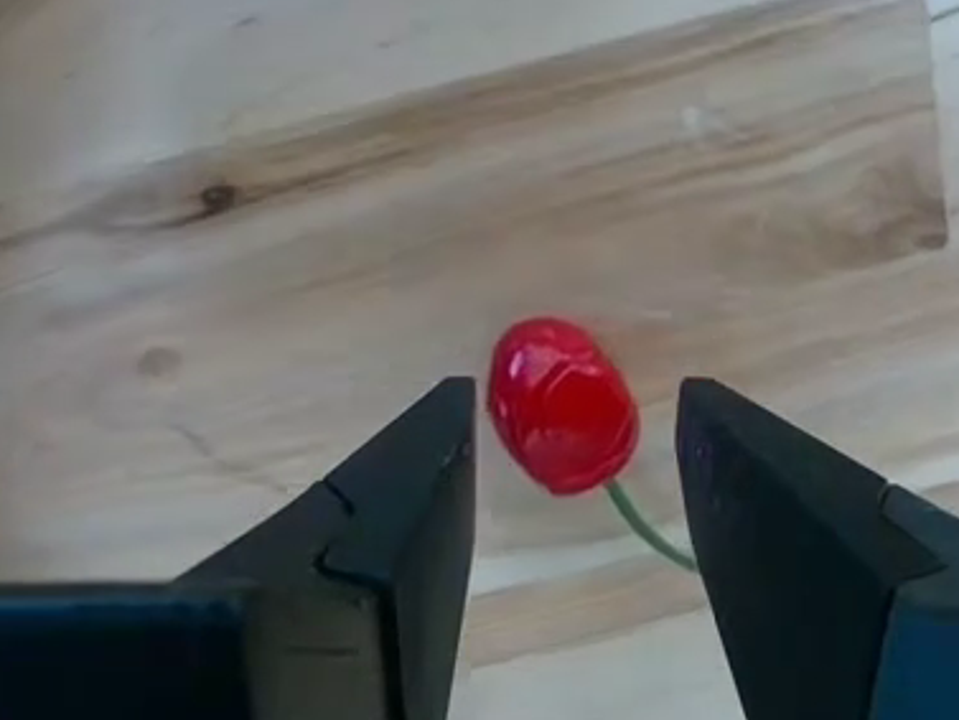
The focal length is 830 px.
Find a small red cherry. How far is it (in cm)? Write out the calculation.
Location: (563, 405)
Edge pixels: (528, 475), (640, 433)
Span in the image = sqrt((640 - 528)**2 + (475 - 433)**2) = 120 px
True span ~ 1.8 cm
Distance from the camera = focal length * true span / span in the image = 830 * 1.8 / 120 = 12.4 cm
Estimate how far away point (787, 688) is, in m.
0.075
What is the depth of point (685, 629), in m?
0.153
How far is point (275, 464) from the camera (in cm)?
13.7
